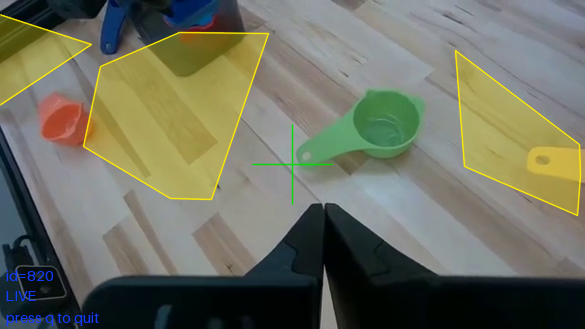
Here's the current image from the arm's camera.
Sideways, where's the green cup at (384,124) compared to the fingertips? Right 9.1 cm.
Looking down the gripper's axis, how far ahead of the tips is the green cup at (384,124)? 24.2 cm.
